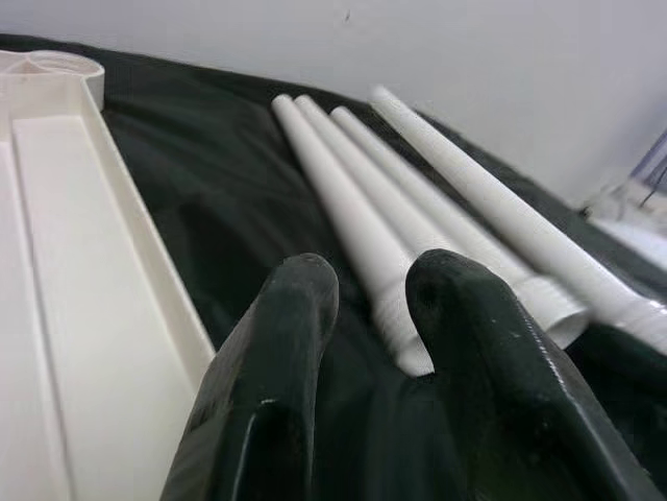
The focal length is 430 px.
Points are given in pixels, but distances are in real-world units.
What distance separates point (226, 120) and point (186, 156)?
4.20 inches

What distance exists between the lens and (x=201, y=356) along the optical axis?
0.184 metres

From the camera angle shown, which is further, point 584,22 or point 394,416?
point 584,22

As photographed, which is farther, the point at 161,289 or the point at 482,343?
the point at 161,289

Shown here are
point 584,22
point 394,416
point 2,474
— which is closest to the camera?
point 2,474

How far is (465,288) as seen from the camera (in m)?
0.073

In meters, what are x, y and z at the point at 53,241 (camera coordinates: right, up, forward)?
(-0.155, 0.004, 0.228)

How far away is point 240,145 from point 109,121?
4.45 inches

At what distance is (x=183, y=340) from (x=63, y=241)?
9.9 centimetres

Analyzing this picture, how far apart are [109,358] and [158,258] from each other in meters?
0.058

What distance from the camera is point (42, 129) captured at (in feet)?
1.017

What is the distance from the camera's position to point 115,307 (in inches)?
8.07

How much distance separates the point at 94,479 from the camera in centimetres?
14.8

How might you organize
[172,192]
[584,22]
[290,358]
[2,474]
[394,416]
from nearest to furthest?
[290,358] < [2,474] < [394,416] < [172,192] < [584,22]

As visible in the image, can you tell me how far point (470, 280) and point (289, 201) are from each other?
0.943 feet

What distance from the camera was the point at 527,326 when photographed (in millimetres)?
66

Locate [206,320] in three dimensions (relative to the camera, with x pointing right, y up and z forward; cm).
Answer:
(-7.0, -3.7, 22.3)

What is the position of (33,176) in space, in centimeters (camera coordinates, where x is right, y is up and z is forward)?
(-19.2, 4.5, 26.5)

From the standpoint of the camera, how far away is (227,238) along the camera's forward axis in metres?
0.286

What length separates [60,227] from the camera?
238 millimetres

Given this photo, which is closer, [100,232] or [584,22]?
[100,232]

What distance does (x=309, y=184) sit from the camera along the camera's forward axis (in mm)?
389

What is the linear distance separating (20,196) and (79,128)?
0.096m
